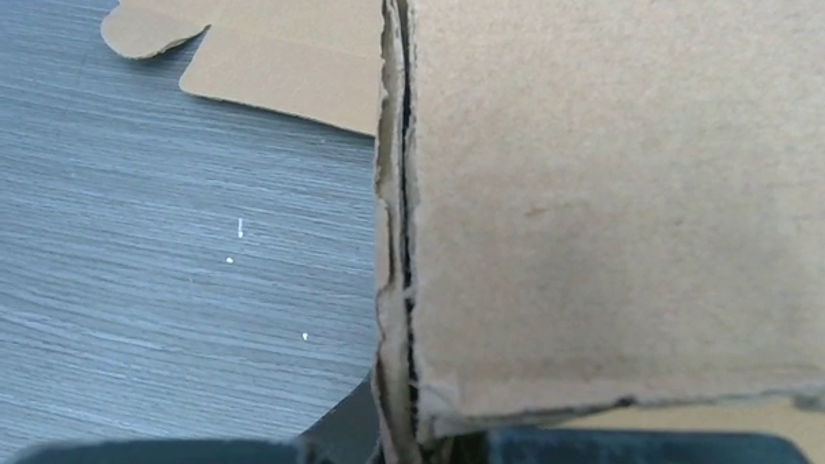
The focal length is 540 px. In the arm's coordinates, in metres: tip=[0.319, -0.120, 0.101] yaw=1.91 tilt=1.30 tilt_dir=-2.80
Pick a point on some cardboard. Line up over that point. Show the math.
Cardboard: at (289, 47)
Spot straight below the gripper: (425, 355)
Gap right in the picture ≈ -0.079 m
Gap up in the picture ≈ 0.206 m
Picture right, in the arm's axes = (cos(yaw), sin(yaw)) = (cos(1.91), sin(1.91)) = (-0.333, 0.943)
Picture up, in the arm's axes = (-sin(yaw), cos(yaw)) = (-0.943, -0.333)
Move = gap right * picture right + gap up * picture up = -0.079 * (-0.333, 0.943) + 0.206 * (-0.943, -0.333) = (-0.168, -0.143) m
New position = tip + move = (0.319, -0.120) + (-0.168, -0.143) = (0.151, -0.263) m
Distance to move = sqrt((-0.168)^2 + (-0.143)^2) = 0.221 m
Lined up already (within 0.02 m)? 0.221 >= 0.02, so no
